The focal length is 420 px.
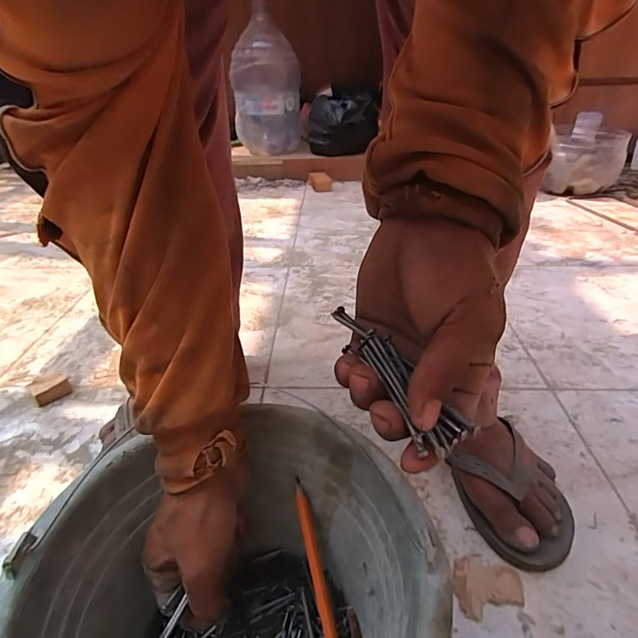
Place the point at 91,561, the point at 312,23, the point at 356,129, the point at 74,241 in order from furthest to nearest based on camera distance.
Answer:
the point at 312,23
the point at 356,129
the point at 91,561
the point at 74,241

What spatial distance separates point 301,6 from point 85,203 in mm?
1911

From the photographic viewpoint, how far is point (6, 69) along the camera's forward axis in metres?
0.198

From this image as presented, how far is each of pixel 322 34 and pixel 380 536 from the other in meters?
2.038

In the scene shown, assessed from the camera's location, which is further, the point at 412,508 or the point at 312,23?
the point at 312,23

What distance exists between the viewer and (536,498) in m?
0.406

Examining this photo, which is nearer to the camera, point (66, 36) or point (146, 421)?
point (66, 36)

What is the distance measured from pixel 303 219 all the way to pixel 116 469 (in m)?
1.003

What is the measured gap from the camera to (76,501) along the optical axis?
0.899 ft

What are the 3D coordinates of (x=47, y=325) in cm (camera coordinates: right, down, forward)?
(-49.0, 1.1, 76.4)

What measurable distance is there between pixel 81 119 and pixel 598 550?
0.528 meters

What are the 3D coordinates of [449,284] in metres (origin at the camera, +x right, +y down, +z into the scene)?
(0.060, -0.016, 0.194)

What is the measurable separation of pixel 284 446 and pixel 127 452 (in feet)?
0.384

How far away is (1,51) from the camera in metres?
0.193

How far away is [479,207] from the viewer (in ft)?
0.676

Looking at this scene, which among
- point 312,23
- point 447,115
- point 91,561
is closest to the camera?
point 447,115

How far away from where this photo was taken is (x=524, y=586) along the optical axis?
37.0 cm

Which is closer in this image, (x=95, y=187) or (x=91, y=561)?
(x=95, y=187)

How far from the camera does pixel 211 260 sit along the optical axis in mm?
267

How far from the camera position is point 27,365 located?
0.663m

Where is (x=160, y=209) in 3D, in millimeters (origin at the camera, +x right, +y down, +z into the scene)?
(-89, -61, 238)

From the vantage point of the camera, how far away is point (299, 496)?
338 millimetres

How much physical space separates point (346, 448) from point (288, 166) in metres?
1.391
